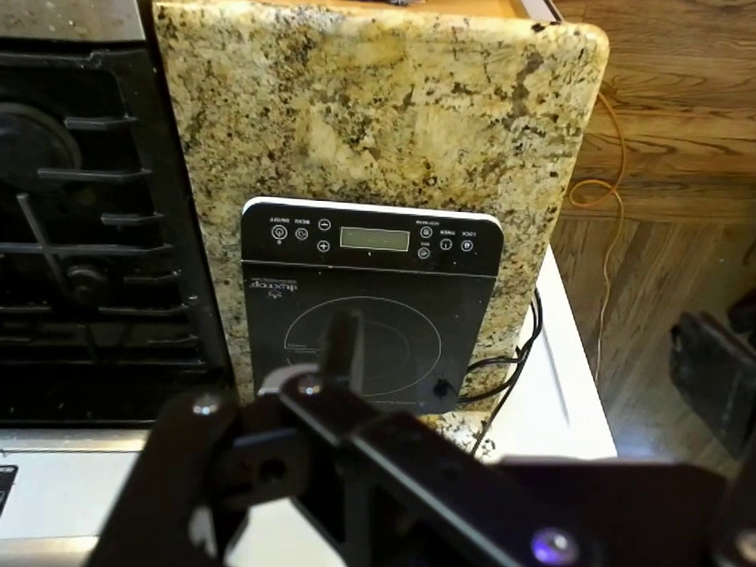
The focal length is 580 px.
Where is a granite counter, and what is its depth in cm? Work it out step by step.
Pixel: (379, 111)
Opposite edges: (195, 200), (583, 136)
Span in the image = √((583 - 195)² + (200 - 136)²) = 393 px
Physical span ≈ 43.8 cm
Distance = focal length · physical span / span in the image = 580 · 43.8 / 393 = 64.6 cm
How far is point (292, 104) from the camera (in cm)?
58.5
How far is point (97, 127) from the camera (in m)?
0.58
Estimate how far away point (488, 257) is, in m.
0.67
